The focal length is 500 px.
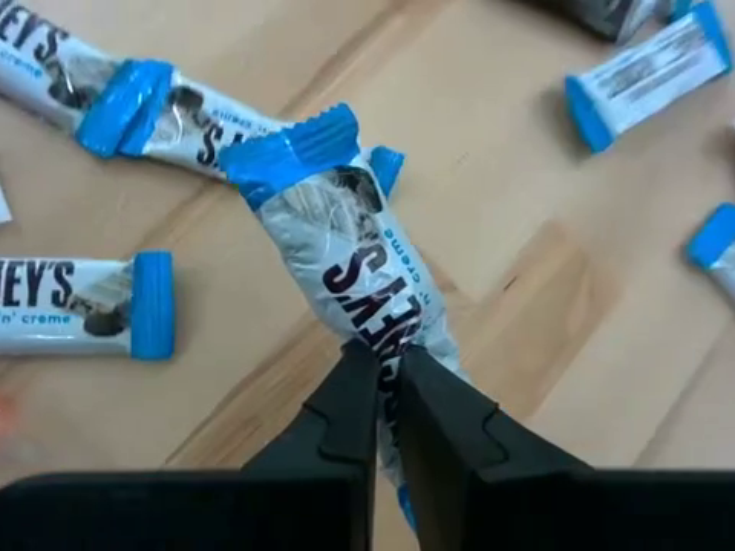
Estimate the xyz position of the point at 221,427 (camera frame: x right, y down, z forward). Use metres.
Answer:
(-0.048, 0.050, 0.158)

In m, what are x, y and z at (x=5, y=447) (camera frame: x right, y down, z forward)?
(-0.109, 0.052, 0.142)

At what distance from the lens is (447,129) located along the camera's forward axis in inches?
7.61

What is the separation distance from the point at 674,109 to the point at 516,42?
77mm

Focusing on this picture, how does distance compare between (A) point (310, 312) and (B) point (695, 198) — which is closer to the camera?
(A) point (310, 312)

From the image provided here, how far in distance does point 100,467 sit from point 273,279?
0.261 ft

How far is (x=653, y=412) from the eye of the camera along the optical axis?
0.652ft

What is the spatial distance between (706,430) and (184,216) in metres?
0.217

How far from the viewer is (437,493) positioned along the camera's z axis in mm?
71

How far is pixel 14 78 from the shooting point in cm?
14.8

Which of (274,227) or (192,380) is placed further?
(192,380)

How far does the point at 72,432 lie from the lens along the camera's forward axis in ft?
0.482

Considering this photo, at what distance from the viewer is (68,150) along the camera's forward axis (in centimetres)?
15.7

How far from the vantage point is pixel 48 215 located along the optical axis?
0.503ft

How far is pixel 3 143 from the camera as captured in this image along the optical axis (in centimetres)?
15.3

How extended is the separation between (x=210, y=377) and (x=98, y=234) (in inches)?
2.32

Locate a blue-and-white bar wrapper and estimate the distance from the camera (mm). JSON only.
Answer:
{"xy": [8, 299], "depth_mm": 139}
